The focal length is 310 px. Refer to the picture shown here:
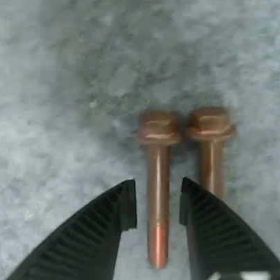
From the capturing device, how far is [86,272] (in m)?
0.08

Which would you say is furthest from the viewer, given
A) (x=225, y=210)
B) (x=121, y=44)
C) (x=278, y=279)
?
(x=121, y=44)

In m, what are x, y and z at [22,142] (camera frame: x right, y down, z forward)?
(-0.053, 0.001, 0.143)

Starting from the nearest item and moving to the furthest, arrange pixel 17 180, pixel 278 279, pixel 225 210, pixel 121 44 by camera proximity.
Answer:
1. pixel 278 279
2. pixel 225 210
3. pixel 121 44
4. pixel 17 180

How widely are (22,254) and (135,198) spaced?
76 millimetres

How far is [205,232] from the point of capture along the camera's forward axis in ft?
0.31

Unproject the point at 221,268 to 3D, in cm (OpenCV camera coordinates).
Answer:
(2.1, 3.4, 8.1)

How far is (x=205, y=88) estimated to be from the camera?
0.425ft

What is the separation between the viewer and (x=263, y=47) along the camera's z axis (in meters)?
0.12

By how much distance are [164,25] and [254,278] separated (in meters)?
0.10

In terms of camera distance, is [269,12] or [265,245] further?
[269,12]

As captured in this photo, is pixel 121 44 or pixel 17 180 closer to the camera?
pixel 121 44

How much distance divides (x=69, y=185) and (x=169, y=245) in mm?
57

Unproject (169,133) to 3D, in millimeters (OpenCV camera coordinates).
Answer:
(12, -2, 121)

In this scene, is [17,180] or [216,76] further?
[17,180]

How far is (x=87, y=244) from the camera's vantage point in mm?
94

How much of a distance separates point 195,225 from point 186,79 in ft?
0.20

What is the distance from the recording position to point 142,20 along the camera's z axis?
0.408 feet

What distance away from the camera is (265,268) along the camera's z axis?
77mm

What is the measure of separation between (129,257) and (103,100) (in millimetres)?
79

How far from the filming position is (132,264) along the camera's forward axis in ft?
0.51

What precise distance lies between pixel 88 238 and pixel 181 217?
0.04 metres

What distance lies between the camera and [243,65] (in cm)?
12.6
